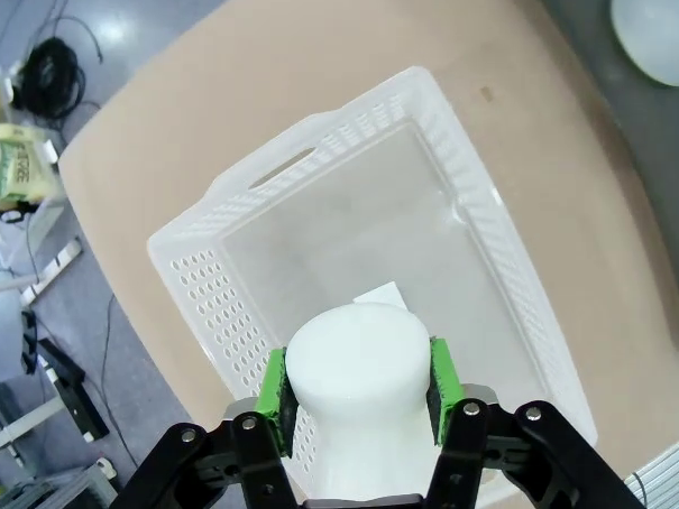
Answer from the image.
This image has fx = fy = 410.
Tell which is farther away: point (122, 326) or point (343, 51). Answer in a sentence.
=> It would be point (122, 326).
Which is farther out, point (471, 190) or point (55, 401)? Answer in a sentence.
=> Point (55, 401) is further away.
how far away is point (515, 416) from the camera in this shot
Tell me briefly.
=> 9.8 cm or so.
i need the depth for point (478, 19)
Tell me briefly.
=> 26.2 cm from the camera.
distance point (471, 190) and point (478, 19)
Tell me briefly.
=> About 14.3 cm.
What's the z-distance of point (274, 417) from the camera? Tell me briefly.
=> Around 11.3 cm.
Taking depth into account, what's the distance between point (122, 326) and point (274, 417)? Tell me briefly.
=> Roughly 148.1 cm.
